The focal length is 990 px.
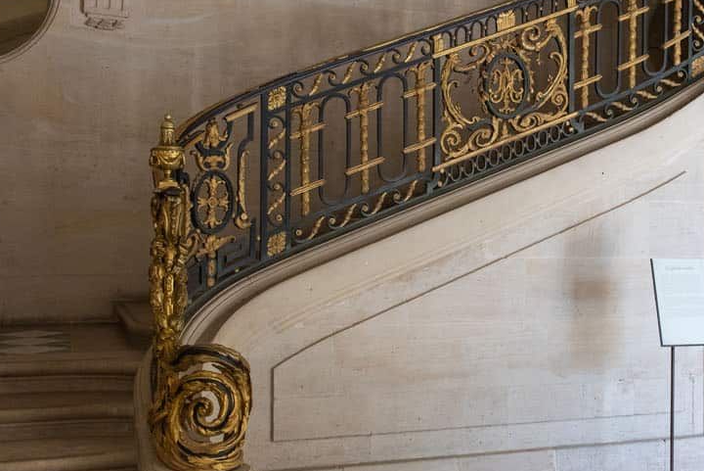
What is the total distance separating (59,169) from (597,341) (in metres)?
3.55

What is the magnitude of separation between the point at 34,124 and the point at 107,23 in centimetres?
78

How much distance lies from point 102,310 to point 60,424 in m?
2.27

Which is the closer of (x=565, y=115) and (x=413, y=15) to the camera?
(x=565, y=115)

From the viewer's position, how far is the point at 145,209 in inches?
260

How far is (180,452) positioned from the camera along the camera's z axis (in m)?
3.67

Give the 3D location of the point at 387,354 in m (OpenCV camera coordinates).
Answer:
(0.18, 0.57, 4.77)

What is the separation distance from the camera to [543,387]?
5.02 m

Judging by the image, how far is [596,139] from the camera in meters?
5.06

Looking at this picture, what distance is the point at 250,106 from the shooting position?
456cm

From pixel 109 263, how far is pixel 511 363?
2883 millimetres

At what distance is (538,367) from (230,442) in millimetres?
1924

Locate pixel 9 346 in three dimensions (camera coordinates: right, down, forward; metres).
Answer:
(-1.74, 0.56, 5.31)

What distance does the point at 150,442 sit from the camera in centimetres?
387

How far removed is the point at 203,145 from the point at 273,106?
0.43m

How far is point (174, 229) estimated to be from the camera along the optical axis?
13.3ft

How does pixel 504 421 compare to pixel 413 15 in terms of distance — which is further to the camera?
pixel 413 15

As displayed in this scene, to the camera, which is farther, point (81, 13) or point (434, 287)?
point (81, 13)

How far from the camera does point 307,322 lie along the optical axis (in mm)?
4638

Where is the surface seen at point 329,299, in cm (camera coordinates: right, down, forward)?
(-10, 29, 464)

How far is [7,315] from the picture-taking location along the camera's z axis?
252 inches
